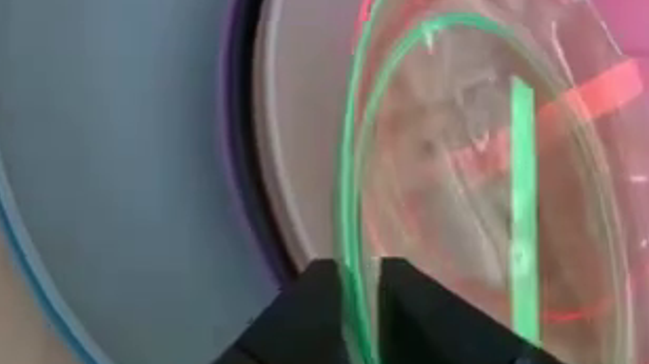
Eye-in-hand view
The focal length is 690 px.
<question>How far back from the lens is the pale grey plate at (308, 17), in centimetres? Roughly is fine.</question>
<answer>17 cm</answer>
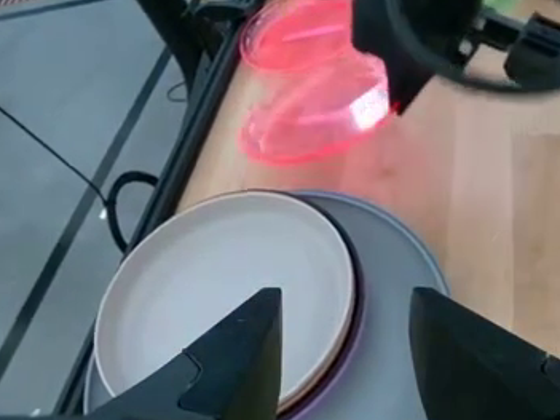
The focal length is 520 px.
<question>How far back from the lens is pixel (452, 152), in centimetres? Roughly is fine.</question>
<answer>43 cm</answer>
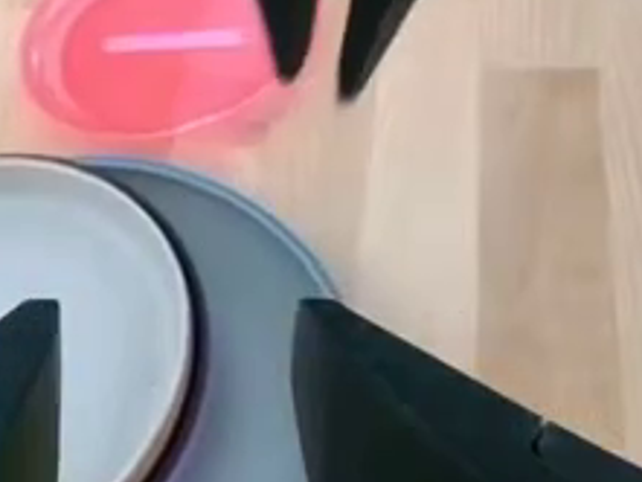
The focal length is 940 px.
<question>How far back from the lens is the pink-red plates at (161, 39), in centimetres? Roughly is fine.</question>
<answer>49 cm</answer>
